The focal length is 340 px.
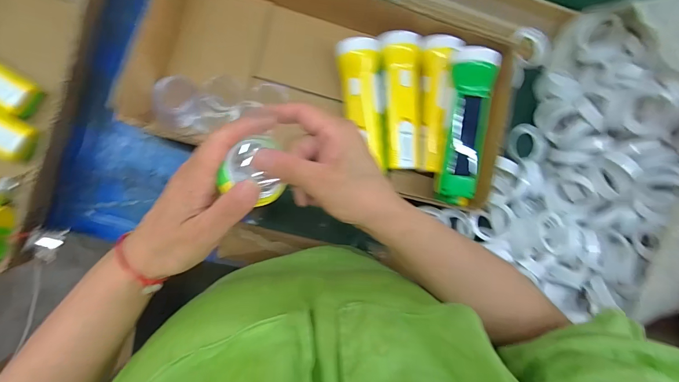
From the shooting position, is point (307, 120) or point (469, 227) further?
point (469, 227)

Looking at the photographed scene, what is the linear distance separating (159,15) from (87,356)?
0.34 metres

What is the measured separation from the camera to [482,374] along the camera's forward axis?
194mm

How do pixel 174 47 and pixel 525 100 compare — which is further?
pixel 525 100

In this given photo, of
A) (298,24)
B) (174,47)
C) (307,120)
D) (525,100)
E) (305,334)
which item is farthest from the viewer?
(525,100)

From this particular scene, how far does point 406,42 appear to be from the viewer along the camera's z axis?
1.416 feet

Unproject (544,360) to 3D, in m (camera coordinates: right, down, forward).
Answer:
(0.144, 0.119, 0.236)

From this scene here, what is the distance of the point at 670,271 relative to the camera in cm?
39.5

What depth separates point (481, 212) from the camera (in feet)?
1.50

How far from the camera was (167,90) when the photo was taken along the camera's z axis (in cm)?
40.4

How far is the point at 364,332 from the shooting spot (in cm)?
23.4

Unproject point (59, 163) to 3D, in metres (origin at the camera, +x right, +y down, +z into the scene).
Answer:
(-0.329, -0.032, 0.397)

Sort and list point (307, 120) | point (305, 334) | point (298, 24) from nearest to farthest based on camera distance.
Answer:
1. point (305, 334)
2. point (307, 120)
3. point (298, 24)

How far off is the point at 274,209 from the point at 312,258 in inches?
5.05

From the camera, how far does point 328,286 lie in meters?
0.28

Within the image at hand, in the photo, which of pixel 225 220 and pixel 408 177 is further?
pixel 408 177

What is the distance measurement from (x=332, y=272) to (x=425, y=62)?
0.29 metres

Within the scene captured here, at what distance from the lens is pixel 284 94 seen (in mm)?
450

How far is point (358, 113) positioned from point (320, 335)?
27.9 cm

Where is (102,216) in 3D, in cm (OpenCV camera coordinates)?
(-28.7, 3.0, 40.8)

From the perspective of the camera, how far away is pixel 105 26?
40.8 centimetres

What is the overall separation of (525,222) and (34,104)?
0.60 metres

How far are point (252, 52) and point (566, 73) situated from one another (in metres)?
0.46
